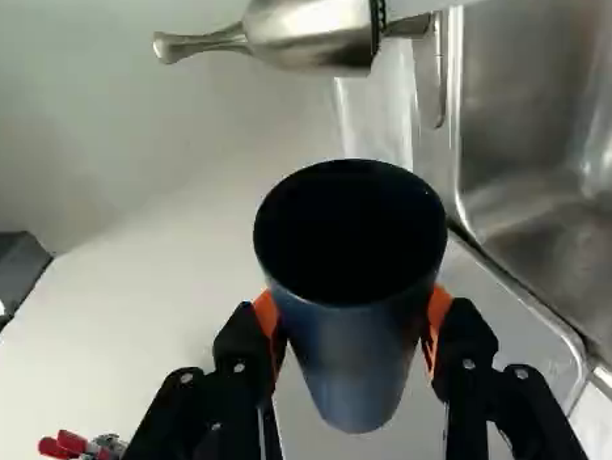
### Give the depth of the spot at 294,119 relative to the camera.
17.8in

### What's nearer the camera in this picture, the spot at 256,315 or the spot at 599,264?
the spot at 256,315

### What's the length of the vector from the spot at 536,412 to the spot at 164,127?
18.0in

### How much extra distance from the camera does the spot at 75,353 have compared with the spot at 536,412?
18.1in

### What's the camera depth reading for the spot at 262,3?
5.8in

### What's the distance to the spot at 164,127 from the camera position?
16.7in

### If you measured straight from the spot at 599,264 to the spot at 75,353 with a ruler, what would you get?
29.3in

